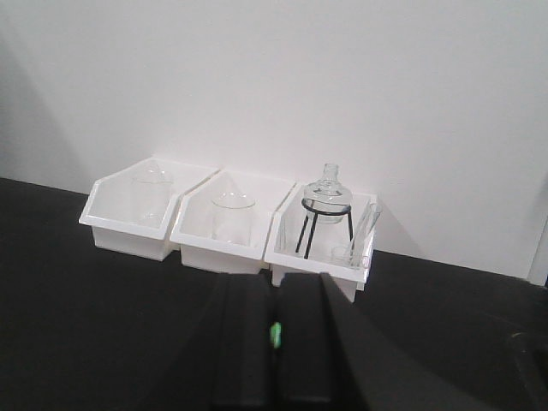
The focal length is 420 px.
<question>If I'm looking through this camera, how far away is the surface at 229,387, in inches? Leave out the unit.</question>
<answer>2.9</answer>
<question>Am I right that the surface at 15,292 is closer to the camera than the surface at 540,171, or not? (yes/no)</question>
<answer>yes</answer>
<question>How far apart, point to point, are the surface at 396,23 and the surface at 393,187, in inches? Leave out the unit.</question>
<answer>11.1</answer>
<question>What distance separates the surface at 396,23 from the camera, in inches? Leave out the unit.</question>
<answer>27.7</answer>
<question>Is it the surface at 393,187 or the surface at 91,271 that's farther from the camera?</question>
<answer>surface at 393,187</answer>
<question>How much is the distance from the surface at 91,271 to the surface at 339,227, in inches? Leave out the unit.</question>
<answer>15.6</answer>
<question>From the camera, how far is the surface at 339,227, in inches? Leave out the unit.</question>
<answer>26.9</answer>
